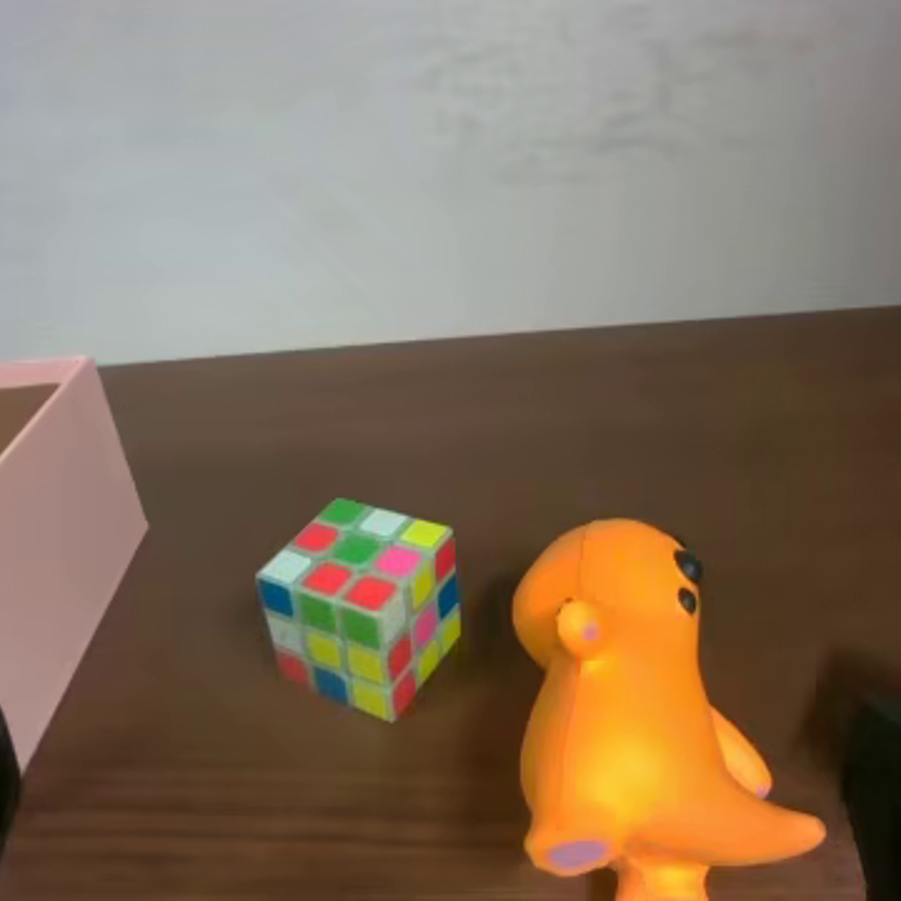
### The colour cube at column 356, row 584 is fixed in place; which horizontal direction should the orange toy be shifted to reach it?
Left

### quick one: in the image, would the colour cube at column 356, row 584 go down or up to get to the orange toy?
Down

